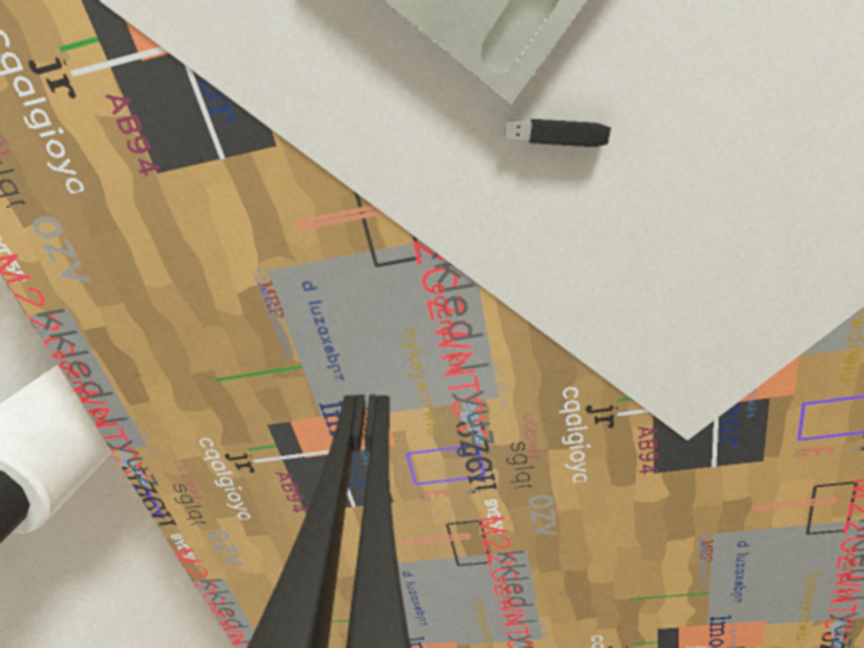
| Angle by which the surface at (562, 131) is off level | 1 degree |
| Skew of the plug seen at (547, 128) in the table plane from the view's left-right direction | 3 degrees |
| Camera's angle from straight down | 26 degrees |
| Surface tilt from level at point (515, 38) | 0 degrees |
